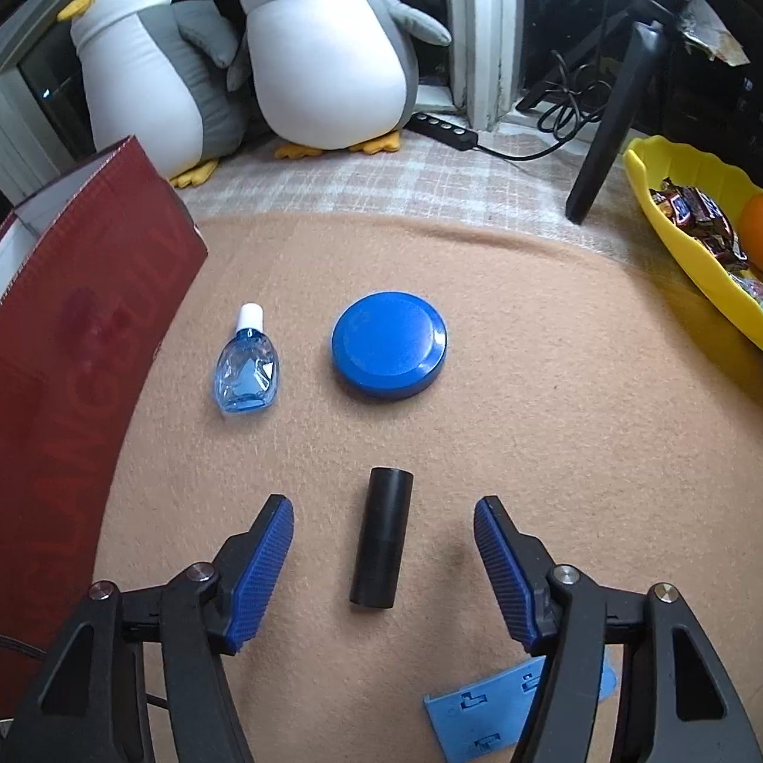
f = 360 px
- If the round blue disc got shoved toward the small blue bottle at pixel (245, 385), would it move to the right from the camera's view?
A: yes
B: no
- B: no
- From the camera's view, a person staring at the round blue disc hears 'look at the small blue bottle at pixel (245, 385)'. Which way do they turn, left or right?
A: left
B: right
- A: left
